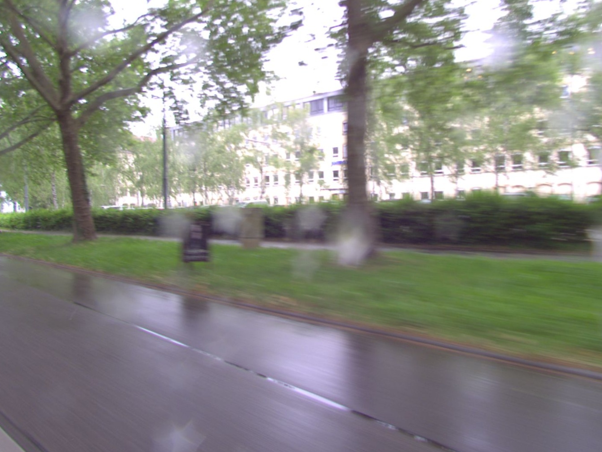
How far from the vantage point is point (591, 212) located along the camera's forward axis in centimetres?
1161

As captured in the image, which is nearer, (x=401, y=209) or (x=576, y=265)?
(x=576, y=265)

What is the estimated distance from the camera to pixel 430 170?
30800mm

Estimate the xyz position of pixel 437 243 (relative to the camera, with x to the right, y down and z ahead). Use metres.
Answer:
(4.39, 0.53, 14.32)

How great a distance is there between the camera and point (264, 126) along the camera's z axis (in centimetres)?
4592

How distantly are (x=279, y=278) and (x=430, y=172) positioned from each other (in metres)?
23.4

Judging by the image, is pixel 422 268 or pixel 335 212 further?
pixel 335 212

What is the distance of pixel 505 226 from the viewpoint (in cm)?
1271

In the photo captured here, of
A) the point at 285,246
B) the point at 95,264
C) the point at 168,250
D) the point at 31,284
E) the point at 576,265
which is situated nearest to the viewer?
the point at 576,265

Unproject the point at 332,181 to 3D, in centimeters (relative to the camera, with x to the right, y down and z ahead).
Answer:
(505, -699, 7158)

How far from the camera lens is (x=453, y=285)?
7.84m

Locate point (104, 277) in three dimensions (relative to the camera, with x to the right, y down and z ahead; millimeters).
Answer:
(-5016, 1263, 11574)

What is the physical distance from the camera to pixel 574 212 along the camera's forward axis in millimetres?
11680

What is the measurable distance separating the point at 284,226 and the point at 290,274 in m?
8.94

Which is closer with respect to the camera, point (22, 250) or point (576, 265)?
point (576, 265)

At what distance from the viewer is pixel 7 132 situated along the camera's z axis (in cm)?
3227

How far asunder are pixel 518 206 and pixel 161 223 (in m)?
18.6

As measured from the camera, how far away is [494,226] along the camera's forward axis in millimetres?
12786

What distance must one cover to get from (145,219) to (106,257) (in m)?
12.0

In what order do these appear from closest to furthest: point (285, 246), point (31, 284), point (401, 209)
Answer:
point (31, 284), point (401, 209), point (285, 246)

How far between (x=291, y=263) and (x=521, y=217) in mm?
6581

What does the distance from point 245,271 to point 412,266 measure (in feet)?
12.7

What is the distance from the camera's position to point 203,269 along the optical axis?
11209mm
